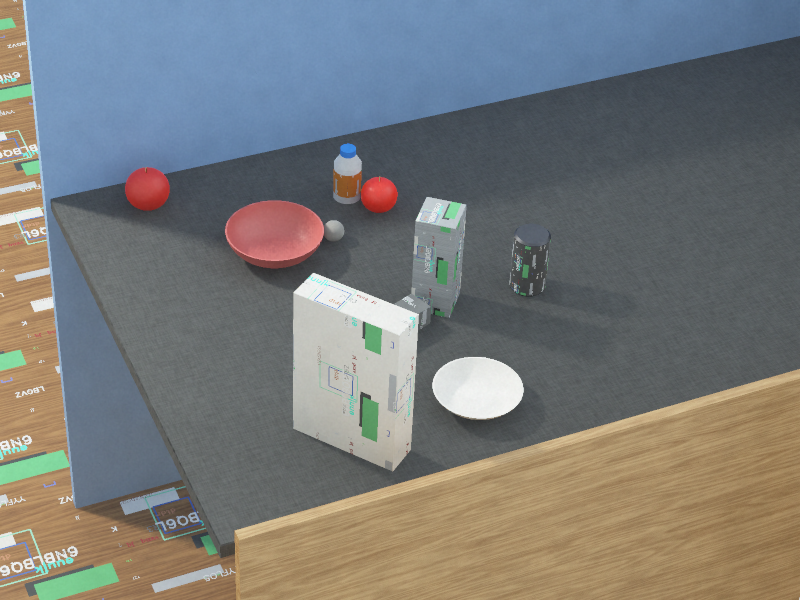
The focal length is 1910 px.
<question>Determine whether the box at (x=353, y=370) is located at a distance greater than 1.8 metres from the camera. Format: JSON</question>
<answer>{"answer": true}</answer>
<question>Estimate, in the real 3D scene, the distance from the box at (x=353, y=370) to the ball at (x=333, y=230). I need it in m. Format: JSON</question>
<answer>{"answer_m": 0.58}</answer>
<question>Based on this photo, what's the distance between pixel (x=345, y=276) and the bowl at (x=274, y=233)? I need it in m. Format: JSON</question>
<answer>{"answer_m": 0.18}</answer>
<question>Estimate the camera's range to the ball at (x=333, y=230). I need it in m. Format: JSON</question>
<answer>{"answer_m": 3.53}</answer>
<question>How far off is pixel (x=355, y=426) from pixel (x=382, y=462)? I need it in m. Format: JSON</question>
<answer>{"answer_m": 0.08}</answer>
<question>The bowl at (x=274, y=233) is how far from the camera? I need it in m. Format: JSON</question>
<answer>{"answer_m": 3.56}</answer>
<question>how far away is pixel (x=31, y=251) from the camera in this shot
I need it in m. Format: JSON</question>
<answer>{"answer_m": 4.84}</answer>
